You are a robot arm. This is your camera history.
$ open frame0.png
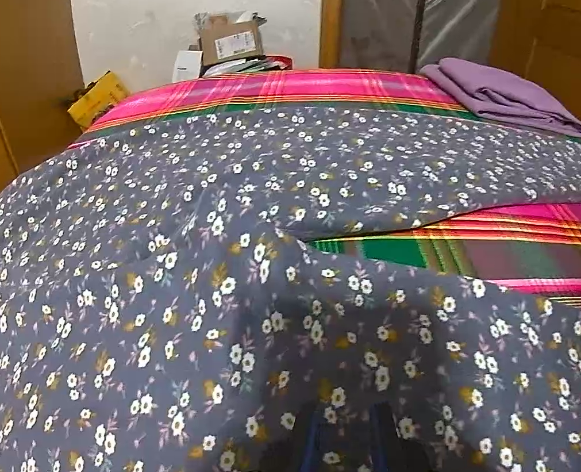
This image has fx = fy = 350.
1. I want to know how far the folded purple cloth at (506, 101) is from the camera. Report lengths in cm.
Roughly 40.4 centimeters from the viewpoint.
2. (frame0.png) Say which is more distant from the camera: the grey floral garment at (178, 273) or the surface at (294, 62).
The surface at (294, 62) is further away.
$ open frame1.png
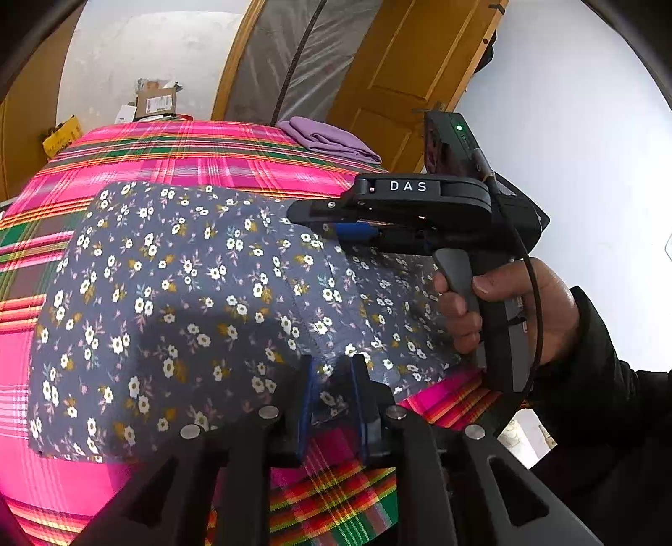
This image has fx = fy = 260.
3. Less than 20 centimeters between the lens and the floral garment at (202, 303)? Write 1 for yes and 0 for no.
1
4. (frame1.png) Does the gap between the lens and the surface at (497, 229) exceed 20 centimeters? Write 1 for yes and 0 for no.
0
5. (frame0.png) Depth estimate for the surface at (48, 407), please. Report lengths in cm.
Its depth is about 13.2 centimeters.
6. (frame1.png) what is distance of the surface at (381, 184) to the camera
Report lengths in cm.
Looks like 13.6 centimeters.
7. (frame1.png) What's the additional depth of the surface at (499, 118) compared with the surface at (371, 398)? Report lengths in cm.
About 71.3 centimeters further away.
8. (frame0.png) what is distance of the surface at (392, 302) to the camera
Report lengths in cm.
Close to 16.4 centimeters.
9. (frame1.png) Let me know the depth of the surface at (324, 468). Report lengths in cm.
Close to 10.7 centimeters.
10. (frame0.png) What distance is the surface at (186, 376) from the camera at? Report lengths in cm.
Its depth is about 14.2 centimeters.
